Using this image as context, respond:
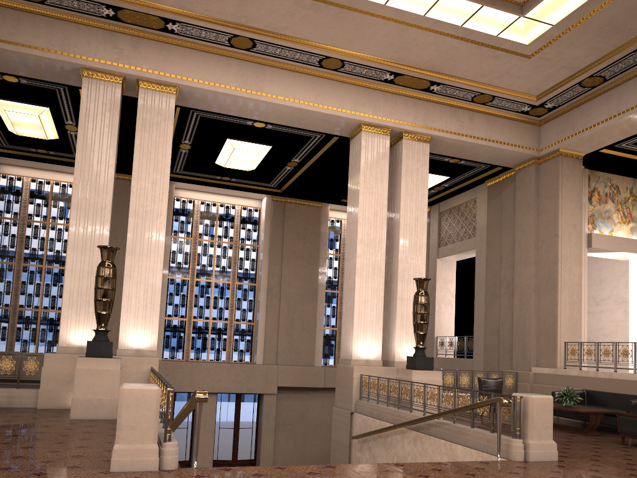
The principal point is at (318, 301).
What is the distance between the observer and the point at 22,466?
5251 millimetres

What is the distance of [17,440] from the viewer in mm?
6550

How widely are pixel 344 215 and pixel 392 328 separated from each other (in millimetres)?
8531

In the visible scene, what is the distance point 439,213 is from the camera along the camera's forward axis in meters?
18.4

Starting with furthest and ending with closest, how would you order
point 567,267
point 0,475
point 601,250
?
point 601,250 → point 567,267 → point 0,475

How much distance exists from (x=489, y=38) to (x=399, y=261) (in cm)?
475

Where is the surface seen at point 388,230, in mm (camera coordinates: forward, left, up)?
(12997, -1660, 1691)

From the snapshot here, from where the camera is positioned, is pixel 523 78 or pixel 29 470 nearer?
pixel 29 470

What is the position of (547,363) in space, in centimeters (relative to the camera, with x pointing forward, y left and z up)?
(1310, -546, -148)

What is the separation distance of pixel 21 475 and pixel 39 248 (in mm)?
13461

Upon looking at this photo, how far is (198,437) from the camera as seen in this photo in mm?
5542

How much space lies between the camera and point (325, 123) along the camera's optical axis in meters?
12.4

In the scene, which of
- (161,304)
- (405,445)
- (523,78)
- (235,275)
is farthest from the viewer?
(235,275)

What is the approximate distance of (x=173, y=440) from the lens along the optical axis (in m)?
5.62

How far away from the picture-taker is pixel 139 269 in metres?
10.5

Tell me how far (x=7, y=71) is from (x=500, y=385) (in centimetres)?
1189

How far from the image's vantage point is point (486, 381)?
11746 mm

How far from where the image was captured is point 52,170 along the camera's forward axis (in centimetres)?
1683

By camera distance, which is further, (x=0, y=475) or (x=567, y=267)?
(x=567, y=267)

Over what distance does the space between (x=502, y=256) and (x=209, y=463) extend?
35.1ft

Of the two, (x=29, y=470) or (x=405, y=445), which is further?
(x=405, y=445)

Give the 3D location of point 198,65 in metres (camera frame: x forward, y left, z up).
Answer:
(10.97, 2.41, 4.73)

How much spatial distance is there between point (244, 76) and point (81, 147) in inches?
140
